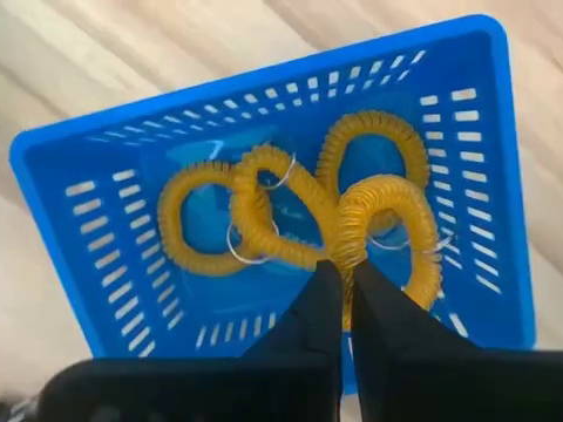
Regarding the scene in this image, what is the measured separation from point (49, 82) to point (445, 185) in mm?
180

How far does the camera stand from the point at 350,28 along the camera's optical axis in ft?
0.523

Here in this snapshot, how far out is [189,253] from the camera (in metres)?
0.180

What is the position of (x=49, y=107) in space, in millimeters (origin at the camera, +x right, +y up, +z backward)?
(-105, 47, -178)

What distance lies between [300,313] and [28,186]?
0.340 feet

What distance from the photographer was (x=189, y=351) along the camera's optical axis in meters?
0.173

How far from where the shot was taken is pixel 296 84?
0.122 m

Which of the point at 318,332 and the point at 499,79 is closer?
the point at 318,332

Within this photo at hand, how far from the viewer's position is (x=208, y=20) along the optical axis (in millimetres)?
163

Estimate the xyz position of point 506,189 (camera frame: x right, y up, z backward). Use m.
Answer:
(0.072, 0.007, -0.117)

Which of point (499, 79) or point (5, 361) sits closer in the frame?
point (499, 79)

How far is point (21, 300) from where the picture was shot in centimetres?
20.4

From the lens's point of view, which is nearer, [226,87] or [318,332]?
[318,332]

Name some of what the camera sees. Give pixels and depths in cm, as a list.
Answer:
- blue basket [61,164]: 13.4 cm

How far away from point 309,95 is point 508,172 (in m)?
0.074

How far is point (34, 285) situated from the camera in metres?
0.201

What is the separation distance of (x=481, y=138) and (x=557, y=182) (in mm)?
79

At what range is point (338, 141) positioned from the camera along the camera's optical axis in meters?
0.163
